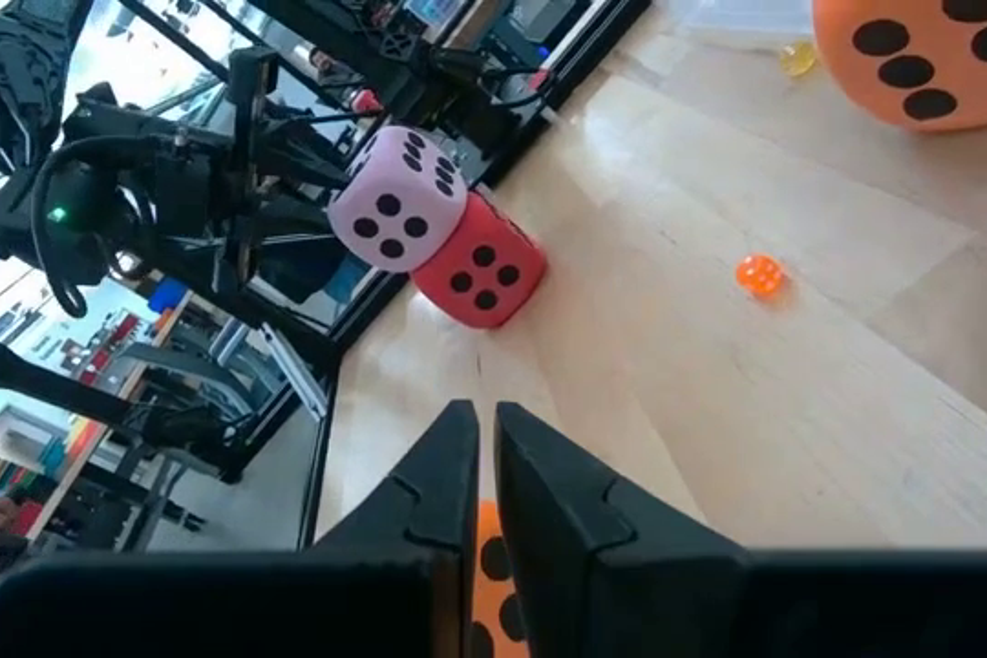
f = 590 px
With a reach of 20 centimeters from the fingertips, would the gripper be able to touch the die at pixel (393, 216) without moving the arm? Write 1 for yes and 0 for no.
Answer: 0
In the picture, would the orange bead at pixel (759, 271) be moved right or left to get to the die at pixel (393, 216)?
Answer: Left
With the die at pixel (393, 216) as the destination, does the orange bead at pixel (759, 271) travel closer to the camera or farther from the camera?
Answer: Farther
